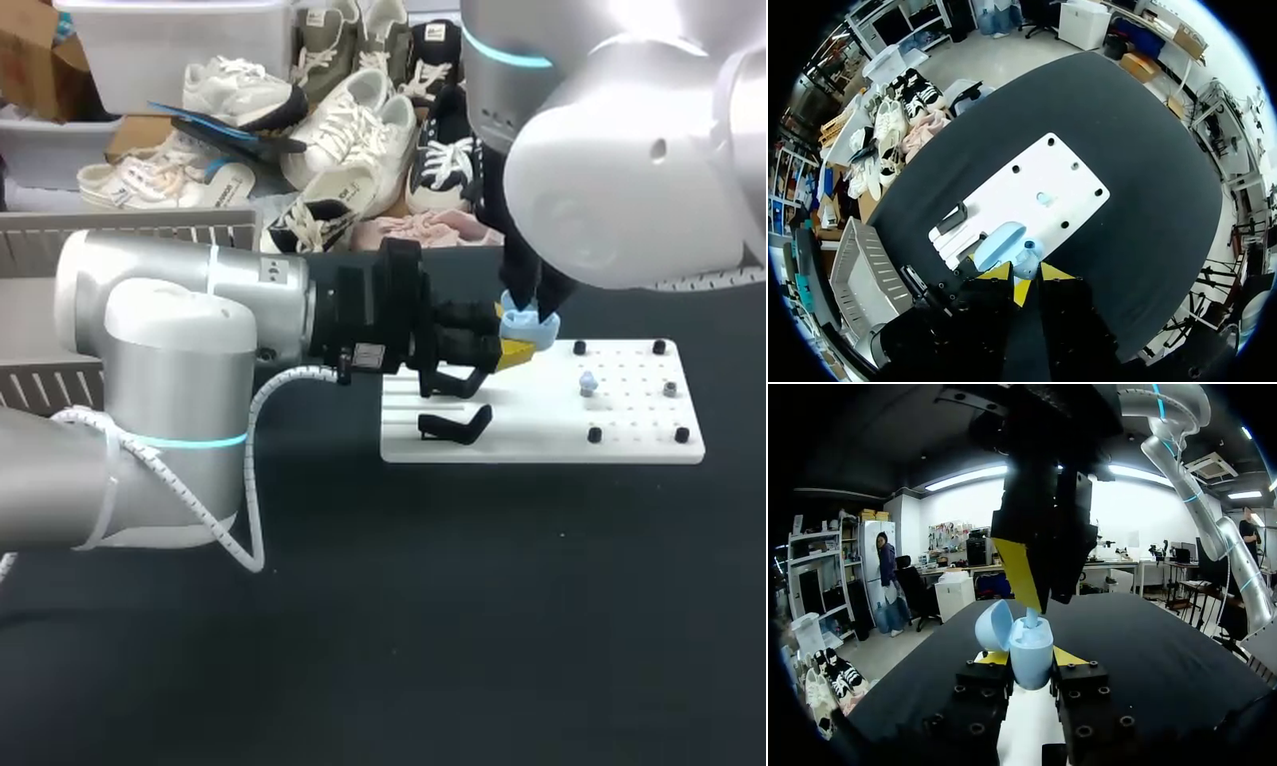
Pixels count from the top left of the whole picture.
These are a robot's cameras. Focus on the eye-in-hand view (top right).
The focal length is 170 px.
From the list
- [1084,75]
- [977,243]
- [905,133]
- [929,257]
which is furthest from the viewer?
[905,133]

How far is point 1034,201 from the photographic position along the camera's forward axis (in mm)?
270

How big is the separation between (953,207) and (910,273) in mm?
170

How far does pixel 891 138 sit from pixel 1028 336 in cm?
84.2

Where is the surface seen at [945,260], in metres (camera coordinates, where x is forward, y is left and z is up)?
(0.260, 0.144, -0.106)

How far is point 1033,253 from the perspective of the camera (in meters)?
0.11

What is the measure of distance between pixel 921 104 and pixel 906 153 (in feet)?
0.81

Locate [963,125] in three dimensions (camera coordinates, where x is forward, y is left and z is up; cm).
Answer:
(31.3, 13.1, 15.6)

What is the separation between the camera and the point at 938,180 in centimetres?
29.3

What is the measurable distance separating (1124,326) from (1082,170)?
0.33 metres

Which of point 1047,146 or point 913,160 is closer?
point 1047,146

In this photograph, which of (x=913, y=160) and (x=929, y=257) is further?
(x=913, y=160)

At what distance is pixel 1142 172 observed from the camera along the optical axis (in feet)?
0.92

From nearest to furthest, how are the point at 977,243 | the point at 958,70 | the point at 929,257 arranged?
the point at 977,243, the point at 929,257, the point at 958,70

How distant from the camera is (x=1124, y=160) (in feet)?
0.94

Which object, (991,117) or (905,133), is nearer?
(991,117)

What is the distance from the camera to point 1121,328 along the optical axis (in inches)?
8.89

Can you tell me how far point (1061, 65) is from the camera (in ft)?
1.12

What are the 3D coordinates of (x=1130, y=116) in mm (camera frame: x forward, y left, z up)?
(305, -246, 197)

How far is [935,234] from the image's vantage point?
26.8 cm

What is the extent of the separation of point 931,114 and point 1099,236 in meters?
0.70

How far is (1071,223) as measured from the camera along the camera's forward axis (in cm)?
26.1

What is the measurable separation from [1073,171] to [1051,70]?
29.6 cm
